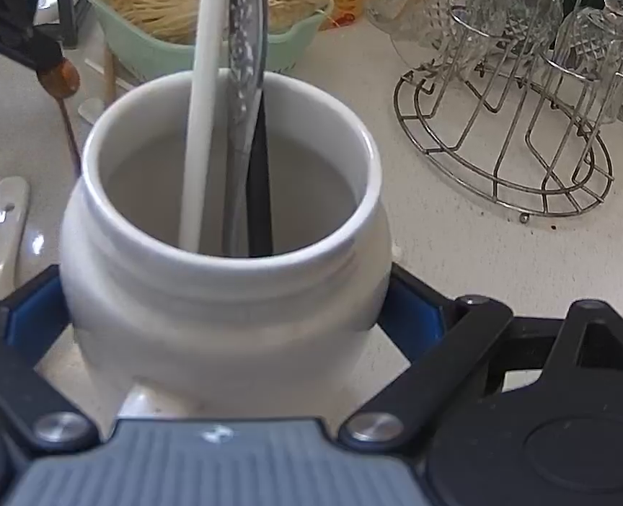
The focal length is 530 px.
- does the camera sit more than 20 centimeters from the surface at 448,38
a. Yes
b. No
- a
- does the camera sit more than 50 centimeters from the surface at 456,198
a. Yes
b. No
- b
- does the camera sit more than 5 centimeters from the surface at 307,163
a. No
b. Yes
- b
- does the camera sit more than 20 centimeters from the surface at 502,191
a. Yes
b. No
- a
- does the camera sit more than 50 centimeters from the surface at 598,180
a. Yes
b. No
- b
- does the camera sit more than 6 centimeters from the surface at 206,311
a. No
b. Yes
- b
